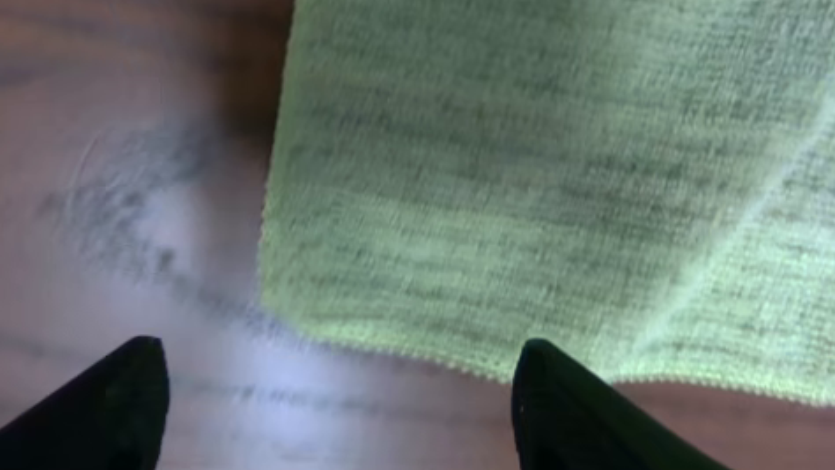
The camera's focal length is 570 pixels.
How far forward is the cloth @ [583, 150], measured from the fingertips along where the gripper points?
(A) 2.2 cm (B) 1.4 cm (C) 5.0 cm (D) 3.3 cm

(C) 5.0 cm

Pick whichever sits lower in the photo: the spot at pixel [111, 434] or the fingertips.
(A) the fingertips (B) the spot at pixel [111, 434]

(B) the spot at pixel [111, 434]

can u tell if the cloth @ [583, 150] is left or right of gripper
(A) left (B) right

(B) right

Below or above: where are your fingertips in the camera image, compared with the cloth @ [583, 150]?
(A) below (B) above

(A) below

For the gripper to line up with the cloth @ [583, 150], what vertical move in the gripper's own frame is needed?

1.7 cm up.

